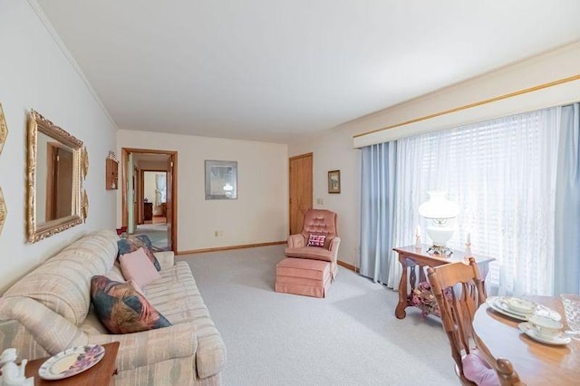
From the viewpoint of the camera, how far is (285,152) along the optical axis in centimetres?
617

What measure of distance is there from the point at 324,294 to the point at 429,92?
251 centimetres

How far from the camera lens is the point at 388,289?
11.1 feet

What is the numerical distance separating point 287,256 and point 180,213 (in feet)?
8.40

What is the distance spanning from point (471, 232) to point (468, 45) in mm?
1673

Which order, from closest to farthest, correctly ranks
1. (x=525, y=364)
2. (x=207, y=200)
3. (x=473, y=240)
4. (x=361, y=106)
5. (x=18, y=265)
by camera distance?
(x=525, y=364), (x=18, y=265), (x=473, y=240), (x=361, y=106), (x=207, y=200)

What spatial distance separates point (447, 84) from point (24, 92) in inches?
127

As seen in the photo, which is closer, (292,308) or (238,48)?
(238,48)

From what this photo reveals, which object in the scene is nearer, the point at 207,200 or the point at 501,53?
the point at 501,53

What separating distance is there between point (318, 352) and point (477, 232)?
6.11 ft

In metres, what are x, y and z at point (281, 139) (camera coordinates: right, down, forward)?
(-0.18, -1.12, 5.69)

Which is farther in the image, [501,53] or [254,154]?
[254,154]

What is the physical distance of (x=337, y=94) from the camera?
2.97 m

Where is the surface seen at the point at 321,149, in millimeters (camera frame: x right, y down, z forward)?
(579, -814, 5008)

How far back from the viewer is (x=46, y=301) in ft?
3.72

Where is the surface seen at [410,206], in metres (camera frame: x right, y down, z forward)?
(1.43, 0.16, 3.22)

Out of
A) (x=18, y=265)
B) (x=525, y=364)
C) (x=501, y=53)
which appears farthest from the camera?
(x=501, y=53)

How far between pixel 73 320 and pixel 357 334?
2029 millimetres

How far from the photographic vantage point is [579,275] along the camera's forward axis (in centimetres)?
194

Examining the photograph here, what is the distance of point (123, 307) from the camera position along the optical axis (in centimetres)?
133

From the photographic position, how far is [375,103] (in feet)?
10.7

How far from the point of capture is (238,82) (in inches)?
103

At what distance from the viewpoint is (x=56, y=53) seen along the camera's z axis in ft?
6.09
